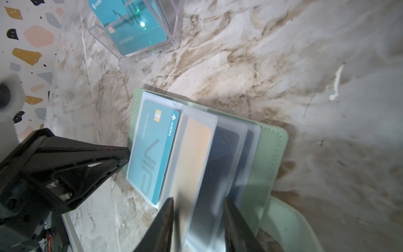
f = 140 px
State the distance between the gripper fingertips and the dark blue card at (x=223, y=152).
A) 0.015 m
B) 0.023 m
C) 0.059 m
D) 0.037 m
D)
